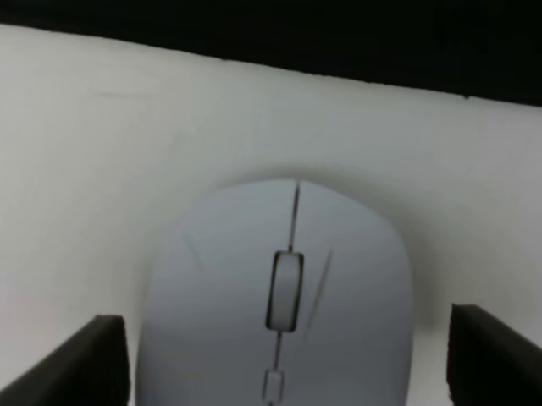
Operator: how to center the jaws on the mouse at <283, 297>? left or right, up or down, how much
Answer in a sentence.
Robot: That's 0.2 centimetres left and 1.2 centimetres up.
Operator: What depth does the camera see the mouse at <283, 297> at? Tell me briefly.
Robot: Somewhere near 11.3 centimetres.
